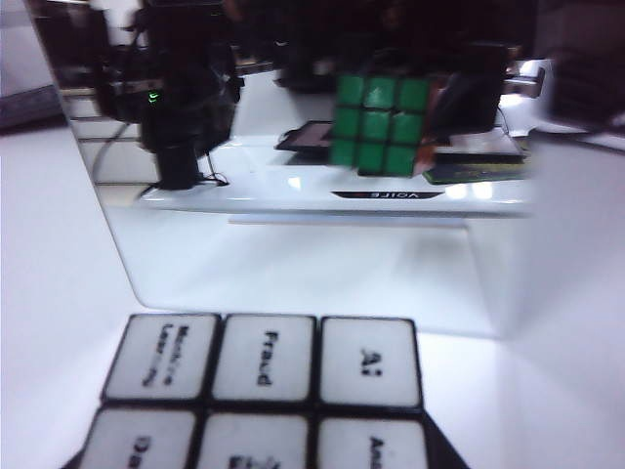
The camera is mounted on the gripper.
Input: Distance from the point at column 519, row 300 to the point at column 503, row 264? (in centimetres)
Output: 2.6 centimetres
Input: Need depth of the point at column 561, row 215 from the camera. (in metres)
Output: 0.268 metres
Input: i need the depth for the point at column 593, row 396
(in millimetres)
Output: 182 millimetres
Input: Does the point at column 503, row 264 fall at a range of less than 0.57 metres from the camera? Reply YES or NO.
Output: YES
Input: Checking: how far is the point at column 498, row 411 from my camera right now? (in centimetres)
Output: 18.2 centimetres
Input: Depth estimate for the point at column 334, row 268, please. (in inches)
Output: 10.1 inches
